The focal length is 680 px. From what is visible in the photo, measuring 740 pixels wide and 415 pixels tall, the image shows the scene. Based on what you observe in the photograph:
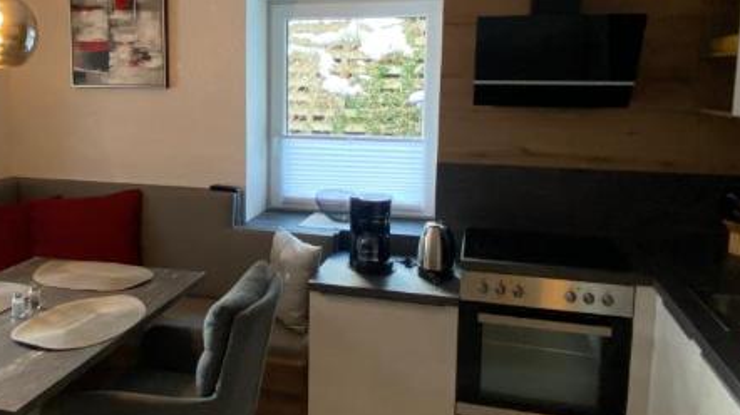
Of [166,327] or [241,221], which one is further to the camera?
[241,221]

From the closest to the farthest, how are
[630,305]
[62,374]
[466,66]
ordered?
[62,374]
[630,305]
[466,66]

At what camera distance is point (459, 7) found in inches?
120

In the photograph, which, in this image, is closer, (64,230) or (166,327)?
(166,327)

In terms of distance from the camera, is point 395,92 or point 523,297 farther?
point 395,92

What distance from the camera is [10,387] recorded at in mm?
1682

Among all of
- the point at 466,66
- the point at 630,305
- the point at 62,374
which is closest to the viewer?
the point at 62,374

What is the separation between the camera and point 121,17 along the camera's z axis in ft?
10.8

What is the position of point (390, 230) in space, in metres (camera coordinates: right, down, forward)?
(0.07, 0.09, 3.12)

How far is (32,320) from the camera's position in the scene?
6.85 feet

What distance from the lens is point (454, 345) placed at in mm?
2728

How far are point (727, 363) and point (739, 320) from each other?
2.26ft

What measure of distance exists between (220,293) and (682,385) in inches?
78.4

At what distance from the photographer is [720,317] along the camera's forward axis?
2.17 metres

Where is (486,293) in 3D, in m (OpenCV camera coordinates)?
(0.41, 0.31, 2.66)

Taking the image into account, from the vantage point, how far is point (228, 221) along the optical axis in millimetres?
3325

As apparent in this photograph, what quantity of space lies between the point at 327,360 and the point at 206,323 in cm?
92

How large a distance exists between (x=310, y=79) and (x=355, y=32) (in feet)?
1.11

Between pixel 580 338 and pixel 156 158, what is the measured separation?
2.15 metres

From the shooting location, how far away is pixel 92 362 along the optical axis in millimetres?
1892

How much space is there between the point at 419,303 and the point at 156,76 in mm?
1756

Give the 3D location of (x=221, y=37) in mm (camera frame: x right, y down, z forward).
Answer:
(-755, -852, 3260)

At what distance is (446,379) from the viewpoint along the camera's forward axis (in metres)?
2.76
